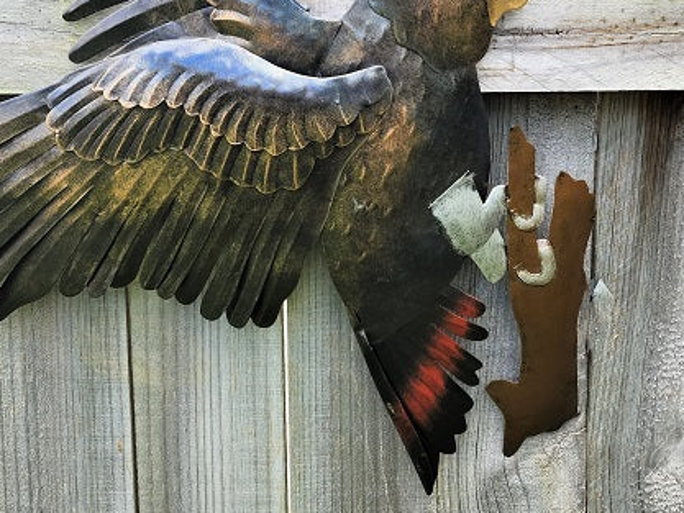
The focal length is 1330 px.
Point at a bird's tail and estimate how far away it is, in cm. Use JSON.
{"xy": [427, 377], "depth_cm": 84.0}
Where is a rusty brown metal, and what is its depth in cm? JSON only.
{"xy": [542, 300], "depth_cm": 83.1}
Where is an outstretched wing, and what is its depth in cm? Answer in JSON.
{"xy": [138, 181], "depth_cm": 77.1}
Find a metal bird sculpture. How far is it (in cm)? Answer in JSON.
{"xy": [287, 104], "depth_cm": 75.2}
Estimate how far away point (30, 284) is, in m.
0.792
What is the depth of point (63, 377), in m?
0.855
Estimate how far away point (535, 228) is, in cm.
82.4
